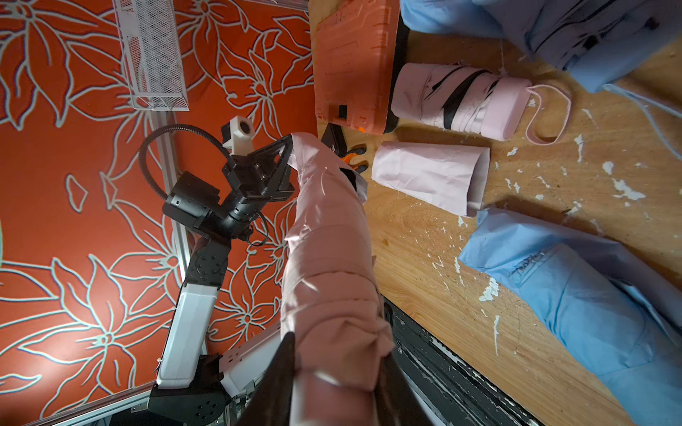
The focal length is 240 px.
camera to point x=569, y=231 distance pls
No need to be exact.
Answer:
21 centimetres.
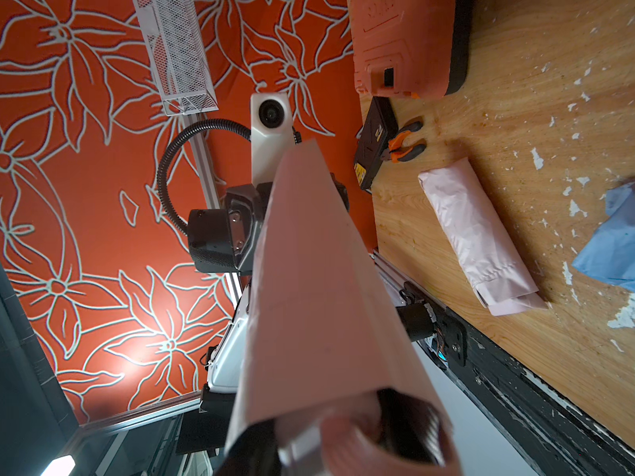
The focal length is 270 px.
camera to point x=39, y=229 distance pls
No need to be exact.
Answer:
67 centimetres.
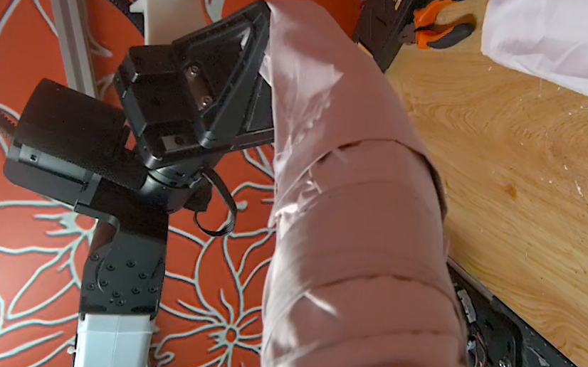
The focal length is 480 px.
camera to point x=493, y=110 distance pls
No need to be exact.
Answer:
43 centimetres.
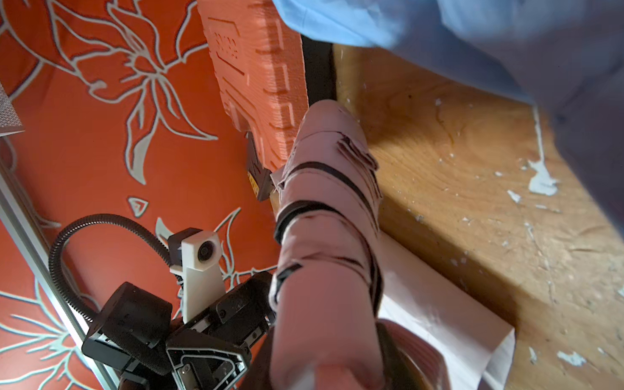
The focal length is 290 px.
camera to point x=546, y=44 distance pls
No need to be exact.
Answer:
6 centimetres.
